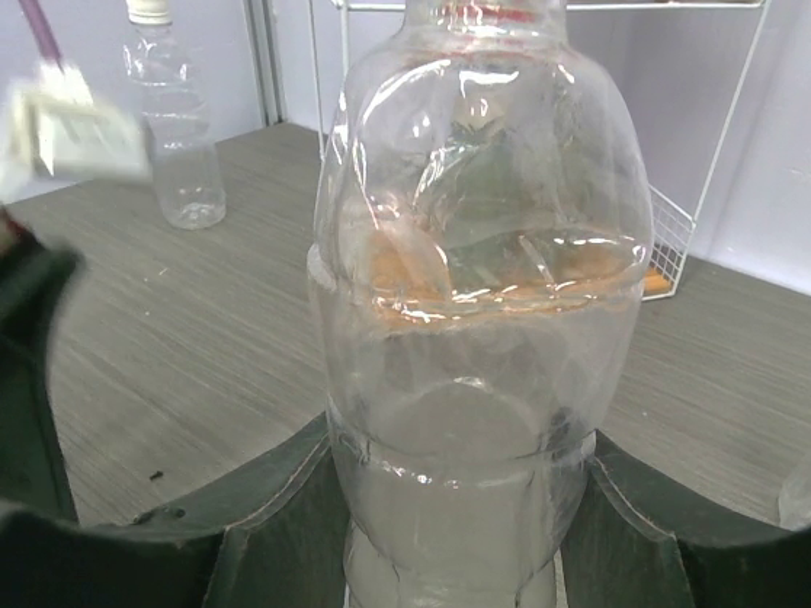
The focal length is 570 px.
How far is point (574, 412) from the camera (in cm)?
11.3
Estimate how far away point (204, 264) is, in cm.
53.8
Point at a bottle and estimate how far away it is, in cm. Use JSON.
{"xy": [189, 185], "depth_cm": 55.9}
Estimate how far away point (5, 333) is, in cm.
18.4
